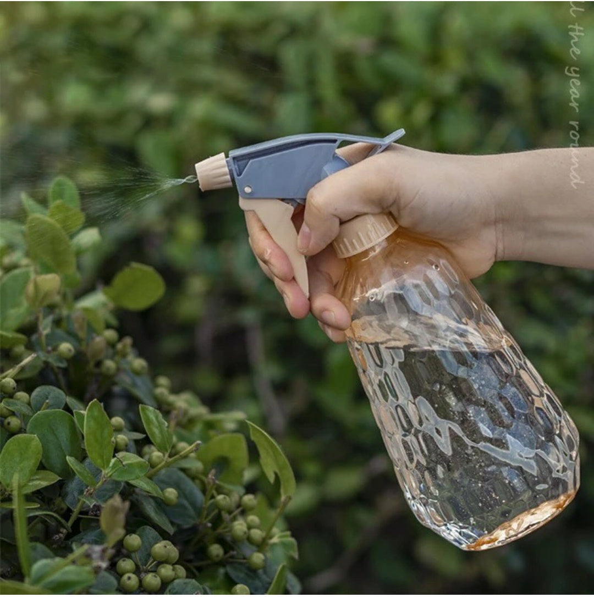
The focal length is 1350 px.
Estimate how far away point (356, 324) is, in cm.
68.9
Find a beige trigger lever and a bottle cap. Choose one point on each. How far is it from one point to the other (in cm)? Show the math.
Beige trigger lever: at (281, 232), depth ~ 67.7 cm
Bottle cap: at (363, 233), depth ~ 66.7 cm
Gap across the image ~ 4.1 cm
Depth gap = 67.7 - 66.7 = 1.0 cm
Total distance = sqrt(gap across the image**2 + depth gap**2) = sqrt(4.1**2 + 1.0**2) = 4.2 cm
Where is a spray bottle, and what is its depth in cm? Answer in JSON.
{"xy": [423, 355], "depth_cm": 68.0}
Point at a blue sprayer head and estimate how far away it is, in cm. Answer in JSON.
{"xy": [282, 180], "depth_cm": 65.8}
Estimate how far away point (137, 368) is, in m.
0.69
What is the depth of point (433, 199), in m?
0.69
